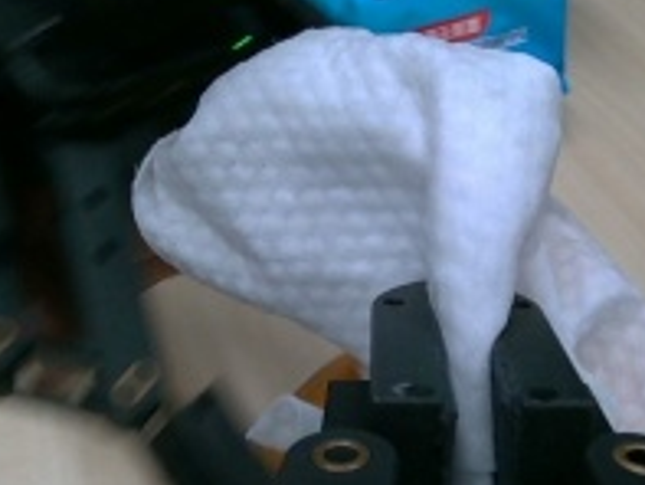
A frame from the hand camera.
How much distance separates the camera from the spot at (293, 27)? ~0.165 metres.
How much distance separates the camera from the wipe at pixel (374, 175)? ~0.102 metres.
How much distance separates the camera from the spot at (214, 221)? ~0.118 metres.
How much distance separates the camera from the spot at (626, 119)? ~0.380 metres.
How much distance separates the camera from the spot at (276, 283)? ~0.119 metres.
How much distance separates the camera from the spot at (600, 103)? ~0.388 metres.
